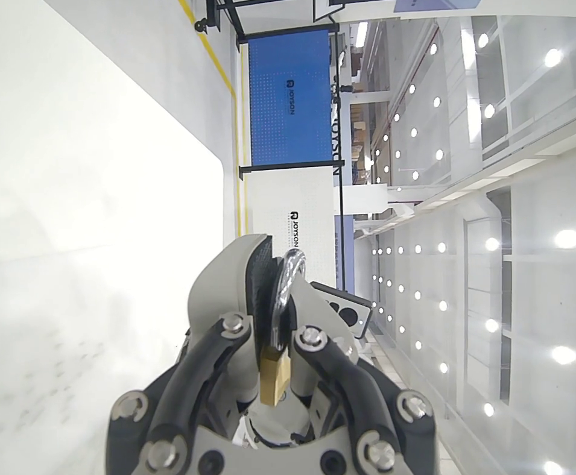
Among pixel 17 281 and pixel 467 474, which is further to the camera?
pixel 467 474

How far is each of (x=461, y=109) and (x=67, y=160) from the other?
675.9 centimetres

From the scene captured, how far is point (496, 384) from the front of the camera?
5285 millimetres

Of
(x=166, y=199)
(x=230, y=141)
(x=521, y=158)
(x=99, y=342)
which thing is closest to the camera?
(x=99, y=342)

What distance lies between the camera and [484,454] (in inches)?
199.58

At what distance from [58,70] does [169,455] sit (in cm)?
34.0

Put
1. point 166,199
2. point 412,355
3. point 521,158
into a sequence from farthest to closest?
point 412,355, point 521,158, point 166,199

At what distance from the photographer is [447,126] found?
6243 millimetres

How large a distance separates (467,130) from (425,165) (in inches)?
54.32

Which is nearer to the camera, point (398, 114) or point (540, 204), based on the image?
point (540, 204)

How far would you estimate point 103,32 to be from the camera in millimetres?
1270

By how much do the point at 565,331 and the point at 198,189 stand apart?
19.435ft

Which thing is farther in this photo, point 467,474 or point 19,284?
point 467,474

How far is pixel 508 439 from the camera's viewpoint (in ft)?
15.777

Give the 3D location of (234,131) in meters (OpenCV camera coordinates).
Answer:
(-0.596, -1.176, 3.287)

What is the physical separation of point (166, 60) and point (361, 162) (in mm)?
6659

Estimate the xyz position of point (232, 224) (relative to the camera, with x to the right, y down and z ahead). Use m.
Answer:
(-0.605, -0.140, 3.167)

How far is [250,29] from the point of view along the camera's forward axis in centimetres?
355.9

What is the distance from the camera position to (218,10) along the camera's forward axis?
2571 mm

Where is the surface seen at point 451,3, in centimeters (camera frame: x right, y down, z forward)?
(169.3, -242.5, 306.3)

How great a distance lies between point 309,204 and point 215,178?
278.9cm

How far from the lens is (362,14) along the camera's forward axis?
321.5cm

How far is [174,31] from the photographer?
1929mm
